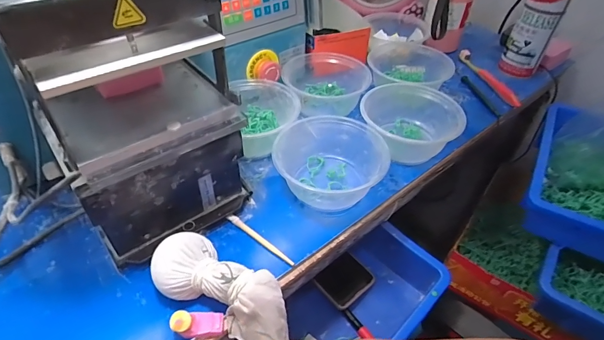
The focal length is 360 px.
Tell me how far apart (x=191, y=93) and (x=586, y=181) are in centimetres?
60.7

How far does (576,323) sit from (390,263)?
0.26 meters

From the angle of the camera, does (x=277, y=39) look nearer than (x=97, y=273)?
No

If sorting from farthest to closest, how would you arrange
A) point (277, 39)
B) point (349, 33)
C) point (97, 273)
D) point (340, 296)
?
point (349, 33) → point (277, 39) → point (340, 296) → point (97, 273)

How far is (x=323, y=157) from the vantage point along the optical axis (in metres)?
0.49

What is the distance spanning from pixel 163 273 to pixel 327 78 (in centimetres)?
41.8

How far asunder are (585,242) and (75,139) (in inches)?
24.87

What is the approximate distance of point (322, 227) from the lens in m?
0.42

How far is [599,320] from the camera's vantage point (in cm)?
47.1

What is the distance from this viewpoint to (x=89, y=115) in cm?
31.6

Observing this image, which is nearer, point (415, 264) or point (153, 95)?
point (153, 95)

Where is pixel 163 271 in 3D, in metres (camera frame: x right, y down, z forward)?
(-0.129, 0.094, 0.338)

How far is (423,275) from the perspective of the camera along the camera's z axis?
1.603ft

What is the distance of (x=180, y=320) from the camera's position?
1.056 ft

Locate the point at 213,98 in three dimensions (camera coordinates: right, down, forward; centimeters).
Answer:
(-8.4, -6.7, 34.4)

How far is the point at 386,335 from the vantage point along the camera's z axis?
1.570 feet

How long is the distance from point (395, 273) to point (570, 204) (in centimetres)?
30.0

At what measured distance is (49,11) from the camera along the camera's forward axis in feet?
0.71

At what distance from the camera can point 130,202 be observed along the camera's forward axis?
13.22 inches

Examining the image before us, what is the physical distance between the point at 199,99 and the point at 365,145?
0.22m

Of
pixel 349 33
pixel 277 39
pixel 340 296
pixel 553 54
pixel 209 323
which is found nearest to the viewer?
pixel 209 323

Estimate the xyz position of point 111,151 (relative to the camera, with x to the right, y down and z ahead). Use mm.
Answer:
(-150, -15, 286)
